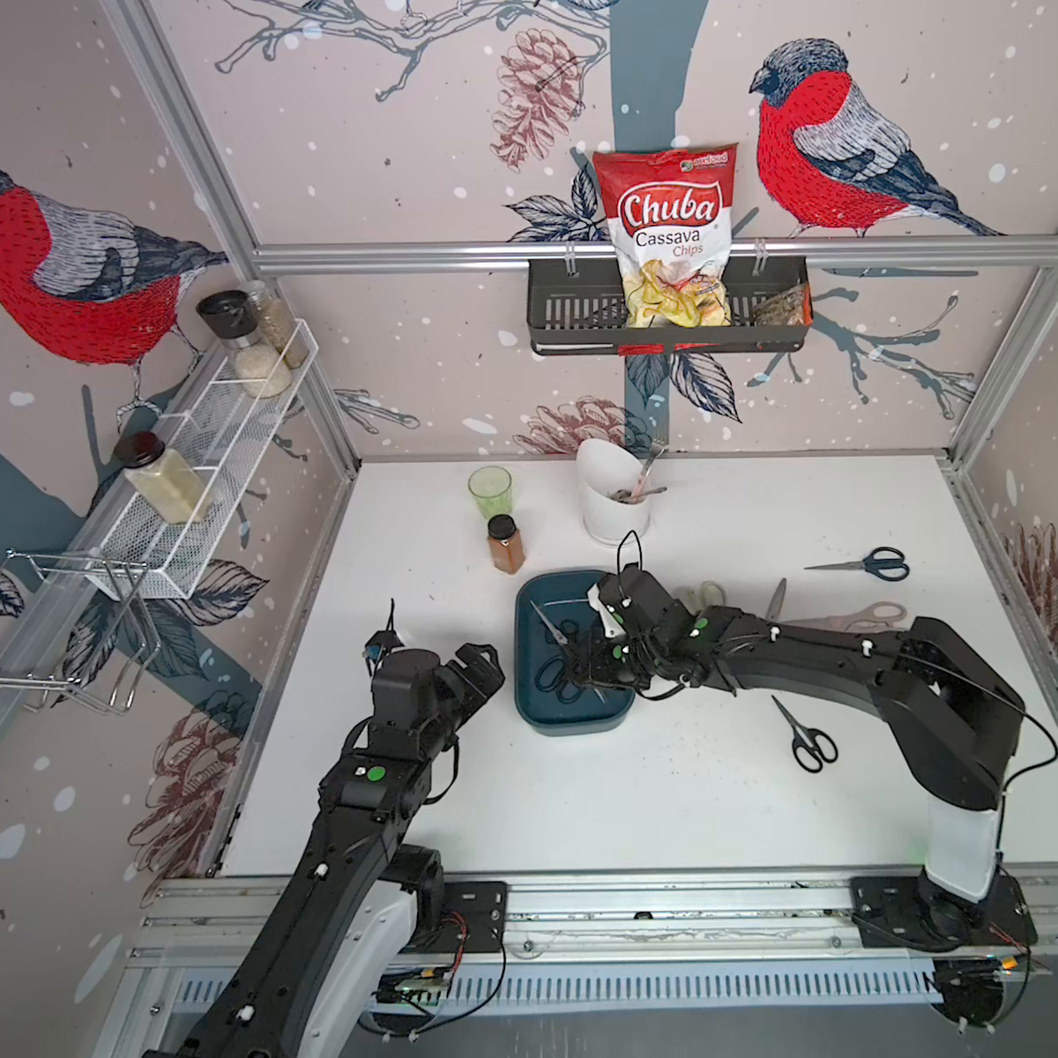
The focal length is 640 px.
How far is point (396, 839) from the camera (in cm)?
57.3
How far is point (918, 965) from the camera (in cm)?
71.5
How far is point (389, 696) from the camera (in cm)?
61.8
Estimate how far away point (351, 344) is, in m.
1.094
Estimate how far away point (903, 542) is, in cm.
111.1
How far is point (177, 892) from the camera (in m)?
0.783
